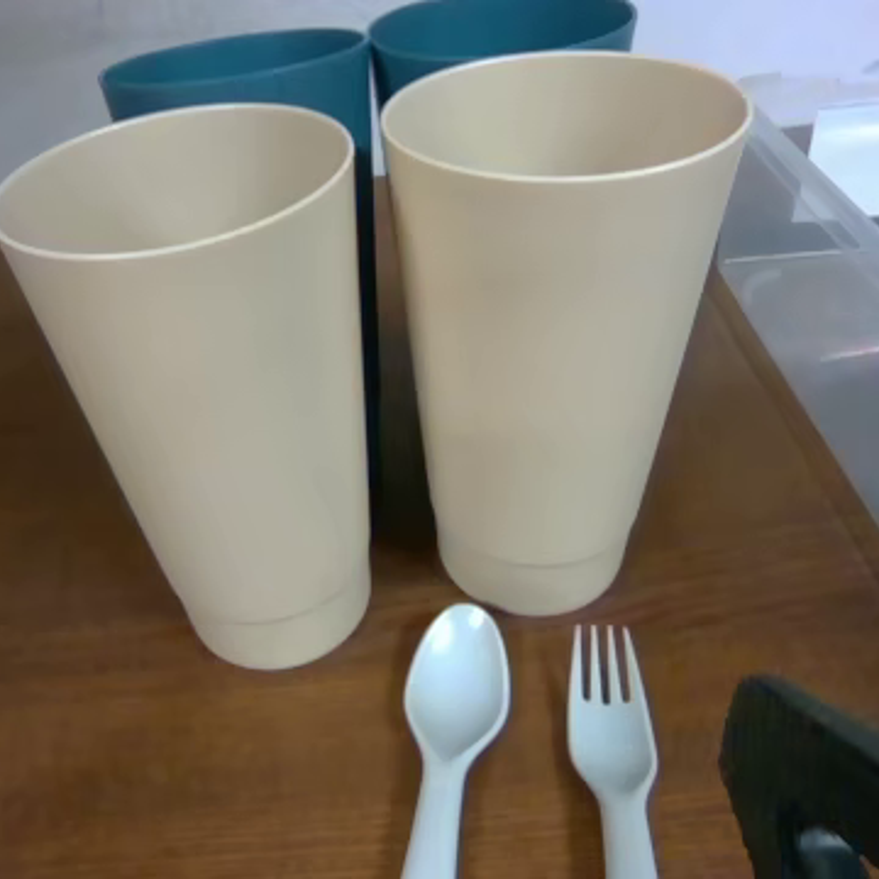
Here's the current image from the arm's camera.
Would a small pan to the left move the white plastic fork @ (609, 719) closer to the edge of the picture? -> Yes.
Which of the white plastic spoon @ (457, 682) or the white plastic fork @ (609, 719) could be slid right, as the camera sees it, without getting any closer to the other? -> The white plastic fork.
